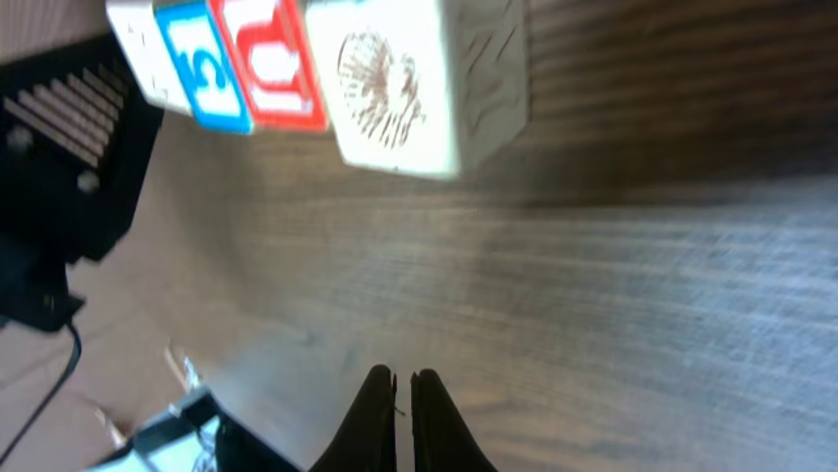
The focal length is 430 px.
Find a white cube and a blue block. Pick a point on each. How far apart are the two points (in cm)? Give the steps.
White cube: at (420, 59), depth ≈ 6.7 cm
Blue block: at (185, 20), depth ≈ 10.1 cm
Difference in the image plane ≈ 6.1 cm
Depth difference = 10.1 - 6.7 = 3.4 cm
Total distance = sqrt(difference in the image plane^2 + depth difference^2) = sqrt(6.1^2 + 3.4^2) = 7.0 cm
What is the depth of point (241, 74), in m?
0.098
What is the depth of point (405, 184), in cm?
12.8
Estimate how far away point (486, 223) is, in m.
0.116
